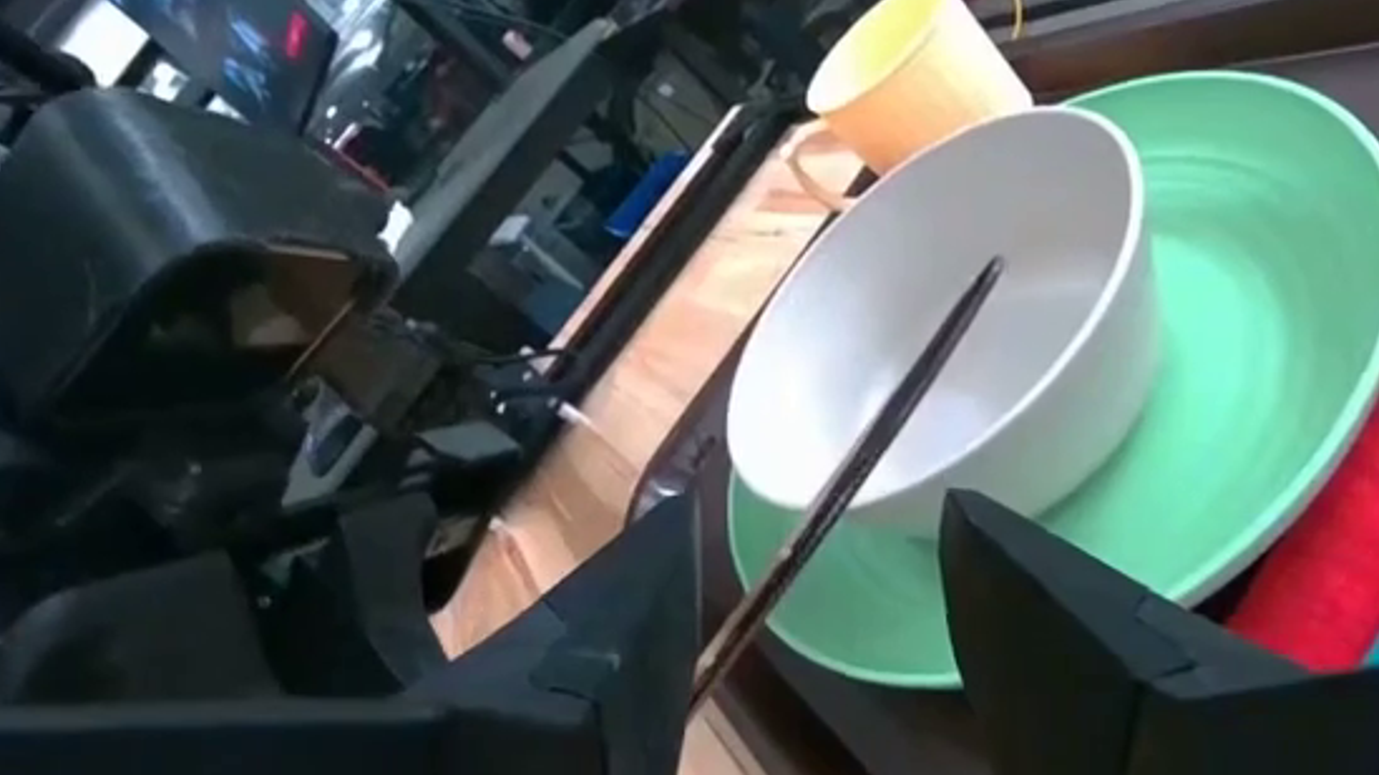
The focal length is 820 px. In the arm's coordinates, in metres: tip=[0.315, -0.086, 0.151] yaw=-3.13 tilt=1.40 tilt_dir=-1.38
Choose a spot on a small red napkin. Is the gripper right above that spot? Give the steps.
Small red napkin: at (1337, 569)
Spot straight below the gripper: below the picture
Offset right in the picture ≈ 0.043 m
Offset up in the picture ≈ 0.061 m
Picture right, in the arm's axes = (cos(yaw), sin(yaw)) = (cos(-3.13), sin(-3.13)) = (-1.000, -0.012)
Picture up, in the arm's axes = (-sin(yaw), cos(yaw)) = (0.012, -1.000)
Move = offset right × picture right + offset up × picture up = 0.043 × (-1.000, -0.012) + 0.061 × (0.012, -1.000) = (-0.042, -0.062) m
Goal = tip + move = (0.315, -0.086) + (-0.042, -0.062) = (0.273, -0.148) m
Distance to move = √((-0.042)² + (-0.062)²) = 0.075 m
Lined up (within 0.02 m)? 0.075 ≥ 0.02, so no
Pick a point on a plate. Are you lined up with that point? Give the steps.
Plate: at (1282, 235)
Spot straight below the gripper: below the picture
Offset right in the picture ≈ 0.092 m
Offset up in the picture ≈ 0.163 m
Picture right, in the arm's axes = (cos(yaw), sin(yaw)) = (cos(-3.13), sin(-3.13)) = (-1.000, -0.012)
Picture up, in the arm's axes = (-sin(yaw), cos(yaw)) = (0.012, -1.000)
Move = offset right × picture right + offset up × picture up = 0.092 × (-1.000, -0.012) + 0.163 × (0.012, -1.000) = (-0.090, -0.164) m
Goal = tip + move = (0.315, -0.086) + (-0.090, -0.164) = (0.225, -0.250) m
Distance to move = √((-0.090)² + (-0.164)²) = 0.187 m
Lined up (within 0.02 m)? 0.187 ≥ 0.02, so no
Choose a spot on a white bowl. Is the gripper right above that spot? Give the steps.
White bowl: at (1022, 192)
Spot straight below the gripper: below the picture
Offset right in the picture ≈ 0.041 m
Offset up in the picture ≈ 0.219 m
Picture right, in the arm's axes = (cos(yaw), sin(yaw)) = (cos(-3.13), sin(-3.13)) = (-1.000, -0.012)
Picture up, in the arm's axes = (-sin(yaw), cos(yaw)) = (0.012, -1.000)
Move = offset right × picture right + offset up × picture up = 0.041 × (-1.000, -0.012) + 0.219 × (0.012, -1.000) = (-0.038, -0.219) m
Goal = tip + move = (0.315, -0.086) + (-0.038, -0.219) = (0.277, -0.305) m
Distance to move = √((-0.038)² + (-0.219)²) = 0.222 m
Lined up (within 0.02 m)? 0.222 ≥ 0.02, so no
